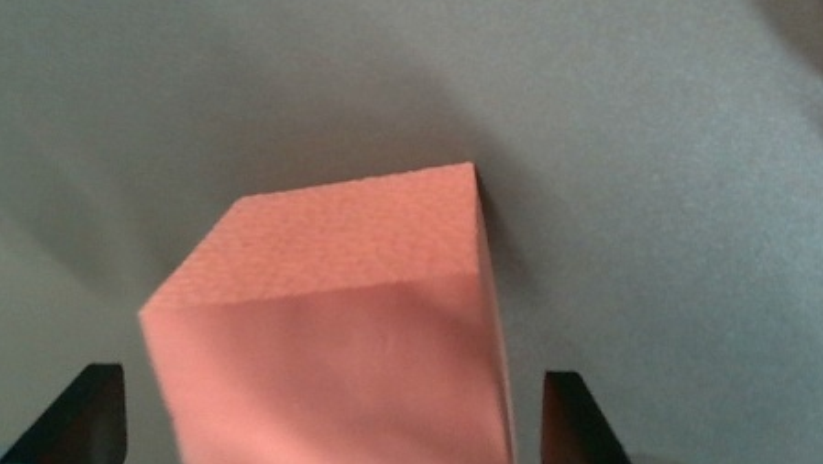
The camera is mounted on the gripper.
Q1. How far do the arm's fingertips sit from the orange block located at [340, 380]? Answer in a sentence.
A1. The distance separating the orange block located at [340, 380] from the fingertips is 2.0 in.

